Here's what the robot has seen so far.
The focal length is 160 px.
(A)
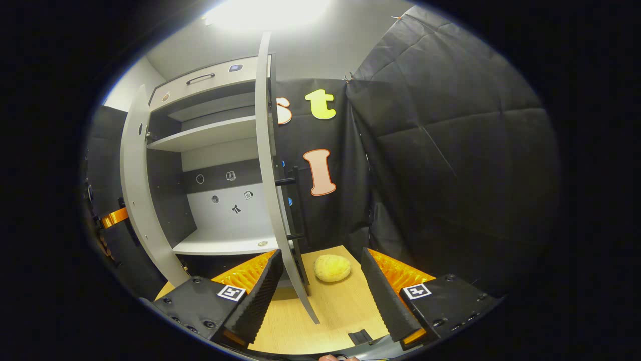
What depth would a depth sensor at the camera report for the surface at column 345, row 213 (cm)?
104.8 centimeters.
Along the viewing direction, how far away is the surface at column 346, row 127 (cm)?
99.4 centimeters.
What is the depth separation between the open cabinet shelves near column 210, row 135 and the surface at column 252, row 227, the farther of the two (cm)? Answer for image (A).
23.7 centimeters.
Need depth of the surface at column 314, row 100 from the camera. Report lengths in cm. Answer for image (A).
92.7 centimeters.
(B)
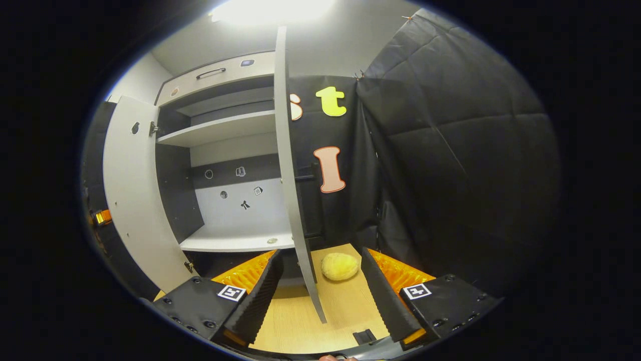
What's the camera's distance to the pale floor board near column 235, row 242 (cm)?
45.9 centimeters.
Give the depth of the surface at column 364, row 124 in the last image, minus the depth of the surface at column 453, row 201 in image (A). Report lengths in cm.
55.7 centimeters.
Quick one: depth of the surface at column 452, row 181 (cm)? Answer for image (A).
39.3 centimeters.
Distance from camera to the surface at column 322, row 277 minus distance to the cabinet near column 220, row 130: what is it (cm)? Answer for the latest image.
29.3 centimeters.
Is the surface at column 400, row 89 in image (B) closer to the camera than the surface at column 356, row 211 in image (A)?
Yep.
